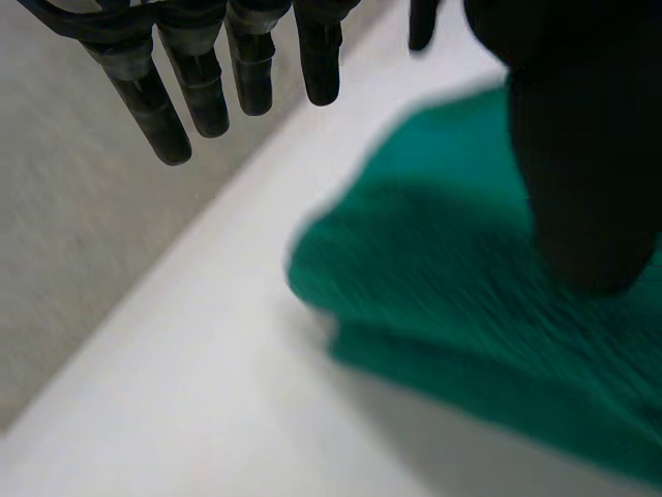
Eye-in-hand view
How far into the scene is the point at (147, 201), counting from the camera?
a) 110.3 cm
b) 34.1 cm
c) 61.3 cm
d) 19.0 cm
c
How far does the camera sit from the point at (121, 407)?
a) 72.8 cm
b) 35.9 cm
b
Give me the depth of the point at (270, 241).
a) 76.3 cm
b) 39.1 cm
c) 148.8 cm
b
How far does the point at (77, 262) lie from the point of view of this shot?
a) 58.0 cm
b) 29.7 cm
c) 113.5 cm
a
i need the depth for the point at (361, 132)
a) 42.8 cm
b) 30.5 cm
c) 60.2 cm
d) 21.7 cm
a
